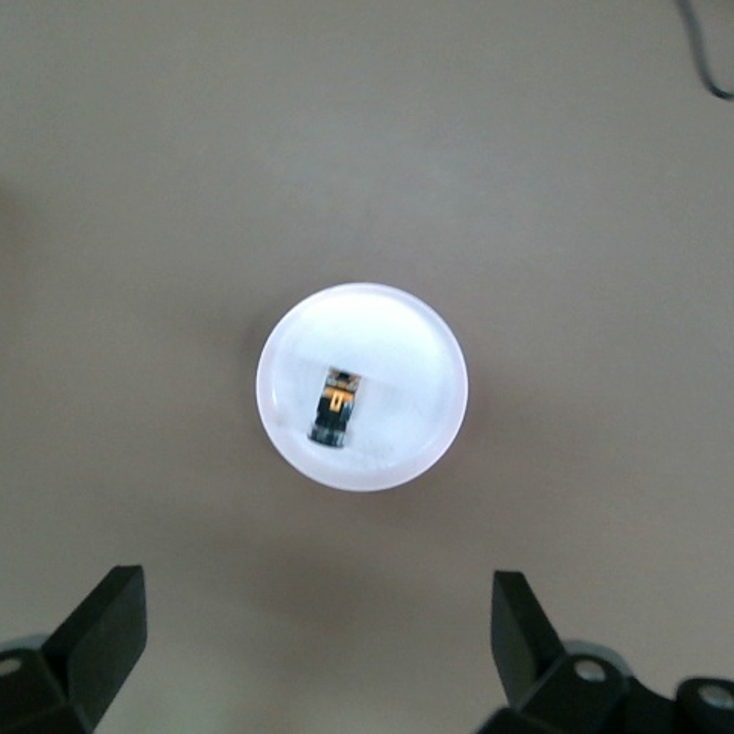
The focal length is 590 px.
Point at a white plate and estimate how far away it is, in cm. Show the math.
Position in the image: (367, 329)
Edges: (257, 386), (467, 386)
Size in the image = 467 - 257 = 210 px
True size ~ 18.5 cm
Distance = focal length * true size / size in the image = 590 * 18.5 / 210 = 52.0 cm
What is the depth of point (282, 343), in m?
0.52
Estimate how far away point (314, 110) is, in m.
0.49
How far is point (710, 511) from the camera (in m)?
0.54
